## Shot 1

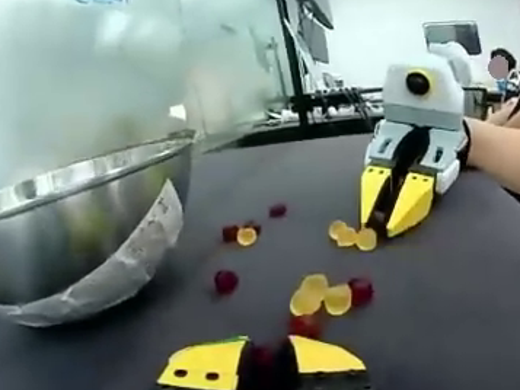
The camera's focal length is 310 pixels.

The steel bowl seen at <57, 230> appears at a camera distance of 10.6cm.
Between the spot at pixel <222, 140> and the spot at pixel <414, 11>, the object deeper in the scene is the spot at pixel <414, 11>.
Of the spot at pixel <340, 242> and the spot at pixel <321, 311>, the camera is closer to the spot at pixel <321, 311>.
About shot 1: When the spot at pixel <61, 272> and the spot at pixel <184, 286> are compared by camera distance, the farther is the spot at pixel <184, 286>.
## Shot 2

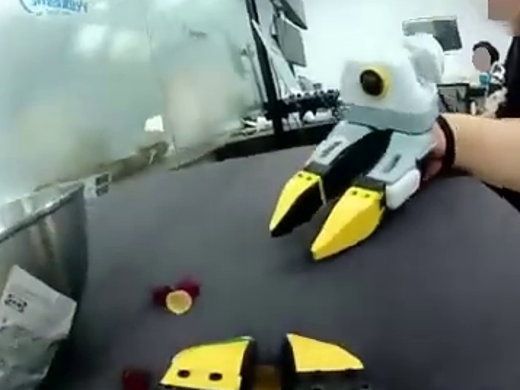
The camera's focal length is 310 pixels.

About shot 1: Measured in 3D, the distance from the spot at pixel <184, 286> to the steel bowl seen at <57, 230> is 10.4cm.
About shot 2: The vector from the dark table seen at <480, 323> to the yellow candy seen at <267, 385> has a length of 9.4cm.
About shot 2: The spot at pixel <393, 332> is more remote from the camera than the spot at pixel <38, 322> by 2.5cm.
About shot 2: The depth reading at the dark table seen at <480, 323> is 9.9cm.
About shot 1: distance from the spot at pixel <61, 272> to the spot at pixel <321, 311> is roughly 12.5cm
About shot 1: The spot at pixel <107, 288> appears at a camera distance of 13.6cm.
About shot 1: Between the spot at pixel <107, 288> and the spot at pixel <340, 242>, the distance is 15.4cm.
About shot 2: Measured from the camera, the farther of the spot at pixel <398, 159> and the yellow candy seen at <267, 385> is the spot at pixel <398, 159>.
